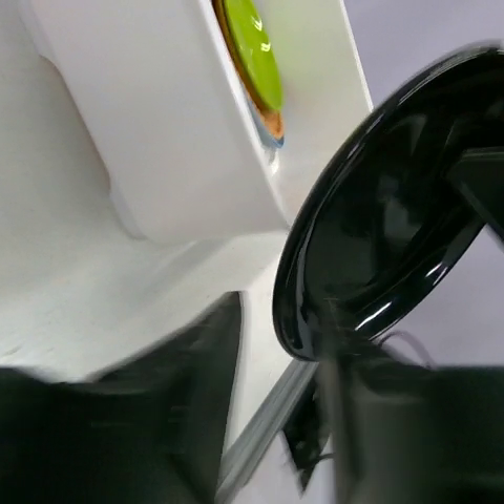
the glossy round black plate at x=382, y=228 forward separation from fingertips along the approach axis (cm) = 6.6
fingertips to the lime green plate at x=250, y=36 (cm) = 40.5
the glossy round black plate at x=382, y=228 sideways distance from gripper (cm) = 5.1 right
